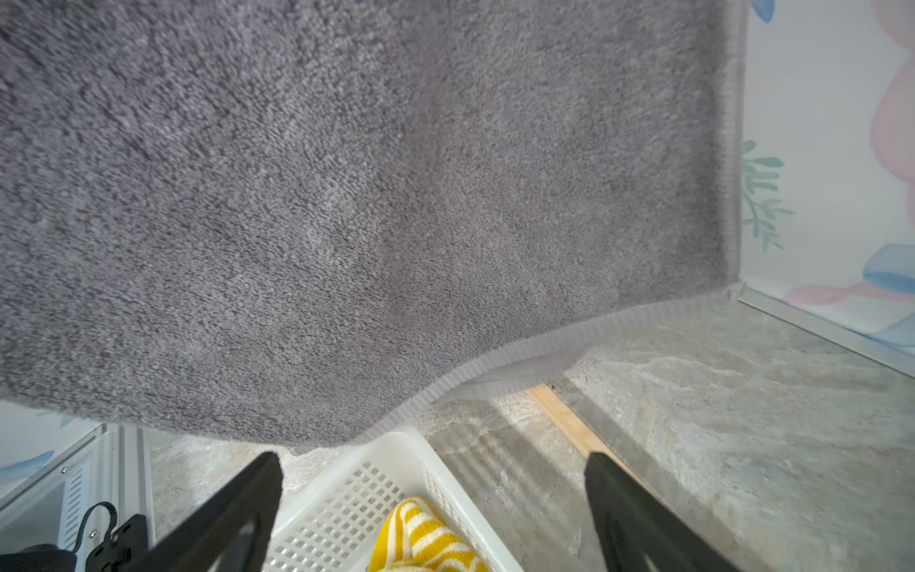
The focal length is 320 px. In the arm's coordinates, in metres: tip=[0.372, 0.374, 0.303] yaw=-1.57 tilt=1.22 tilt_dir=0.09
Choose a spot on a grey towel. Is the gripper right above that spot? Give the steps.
Grey towel: at (335, 205)
Going straight down, the gripper lands at: (502, 548)
Gap right in the picture ≈ -0.027 m
Gap up in the picture ≈ 0.069 m
Picture right, in the arm's axes = (cos(yaw), sin(yaw)) = (cos(-1.57), sin(-1.57)) = (0.001, -1.000)
Picture up, in the arm's axes = (-sin(yaw), cos(yaw)) = (1.000, 0.001)
Move = gap right * picture right + gap up * picture up = -0.027 * (0.001, -1.000) + 0.069 * (1.000, 0.001) = (0.069, 0.027) m
Target = tip + move = (0.372, 0.374) + (0.069, 0.027) = (0.441, 0.401) m
Length of the move = sqrt(0.069^2 + 0.027^2) = 0.074 m
Lined up (within 0.02 m)? 0.074 >= 0.02, so no
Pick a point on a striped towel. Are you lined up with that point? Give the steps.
Striped towel: at (417, 545)
Going straight down, the gripper lands at: (502, 548)
Gap right in the picture ≈ -0.074 m
Gap up in the picture ≈ 0.007 m
Picture right, in the arm's axes = (cos(yaw), sin(yaw)) = (cos(-1.57), sin(-1.57)) = (0.001, -1.000)
Picture up, in the arm's axes = (-sin(yaw), cos(yaw)) = (1.000, 0.001)
Move = gap right * picture right + gap up * picture up = -0.074 * (0.001, -1.000) + 0.007 * (1.000, 0.001) = (0.007, 0.074) m
Target = tip + move = (0.372, 0.374) + (0.007, 0.074) = (0.379, 0.448) m
Length of the move = sqrt(0.007^2 + 0.074^2) = 0.074 m
Lined up (within 0.02 m)? 0.074 >= 0.02, so no
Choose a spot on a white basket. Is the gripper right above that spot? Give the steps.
White basket: at (331, 519)
Going straight down, the gripper lands at: (502, 548)
Gap right in the picture ≈ -0.155 m
Gap up in the picture ≈ 0.025 m
Picture right, in the arm's axes = (cos(yaw), sin(yaw)) = (cos(-1.57), sin(-1.57)) = (0.001, -1.000)
Picture up, in the arm's axes = (-sin(yaw), cos(yaw)) = (1.000, 0.001)
Move = gap right * picture right + gap up * picture up = -0.155 * (0.001, -1.000) + 0.025 * (1.000, 0.001) = (0.025, 0.155) m
Target = tip + move = (0.372, 0.374) + (0.025, 0.155) = (0.397, 0.529) m
Length of the move = sqrt(0.025^2 + 0.155^2) = 0.157 m
Lined up (within 0.02 m)? 0.157 >= 0.02, so no
